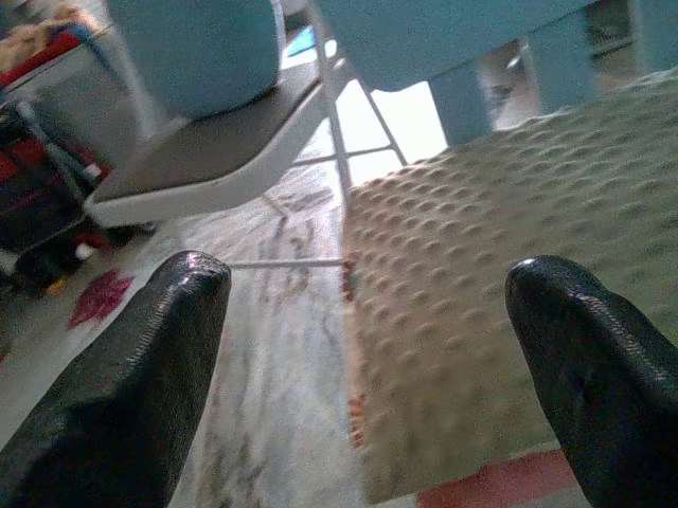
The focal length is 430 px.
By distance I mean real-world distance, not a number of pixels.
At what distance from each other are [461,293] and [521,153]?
0.138m

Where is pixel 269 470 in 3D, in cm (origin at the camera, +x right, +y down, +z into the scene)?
(-11.9, 34.6, 68.8)

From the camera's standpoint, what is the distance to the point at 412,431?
205mm

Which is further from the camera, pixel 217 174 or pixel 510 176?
pixel 217 174

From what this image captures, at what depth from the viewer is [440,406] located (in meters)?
0.205

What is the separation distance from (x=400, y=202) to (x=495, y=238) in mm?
95

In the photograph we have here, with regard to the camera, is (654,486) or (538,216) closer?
(654,486)

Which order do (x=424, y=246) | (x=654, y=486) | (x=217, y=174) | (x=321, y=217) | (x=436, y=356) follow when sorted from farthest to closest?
(x=321, y=217)
(x=217, y=174)
(x=424, y=246)
(x=436, y=356)
(x=654, y=486)

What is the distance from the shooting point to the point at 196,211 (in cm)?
53.5

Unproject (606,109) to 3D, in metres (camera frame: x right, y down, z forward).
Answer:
(0.189, -0.104, 0.310)

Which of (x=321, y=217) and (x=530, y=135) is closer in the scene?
(x=530, y=135)

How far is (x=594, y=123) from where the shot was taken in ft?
1.001

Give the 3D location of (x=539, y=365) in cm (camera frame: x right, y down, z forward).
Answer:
(4.0, 2.3, 8.9)

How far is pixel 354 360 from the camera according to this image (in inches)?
9.58

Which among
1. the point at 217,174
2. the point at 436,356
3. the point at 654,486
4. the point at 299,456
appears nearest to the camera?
the point at 654,486

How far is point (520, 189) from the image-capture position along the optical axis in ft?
0.934

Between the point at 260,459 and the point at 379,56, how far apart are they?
25.01 inches

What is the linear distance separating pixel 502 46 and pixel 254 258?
0.825 m

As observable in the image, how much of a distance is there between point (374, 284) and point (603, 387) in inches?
8.45

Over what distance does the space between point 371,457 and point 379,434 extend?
0.011m

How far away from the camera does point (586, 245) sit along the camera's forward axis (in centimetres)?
23.0

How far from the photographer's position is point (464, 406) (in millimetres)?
200

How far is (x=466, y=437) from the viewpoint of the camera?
194 millimetres
